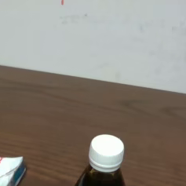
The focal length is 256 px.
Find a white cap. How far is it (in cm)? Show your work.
Position in the image: (107, 151)
Opposite edges: (104, 171), (107, 135)
Size in the image = sqrt((107 - 104)^2 + (171 - 135)^2) = 36 px
Real size: about 3.2 cm
Distance = focal length * real size / size in the image = 256 * 3.2 / 36 = 22.8 cm
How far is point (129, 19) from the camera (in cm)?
53.4
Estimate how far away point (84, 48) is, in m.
0.58
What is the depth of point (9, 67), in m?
0.64
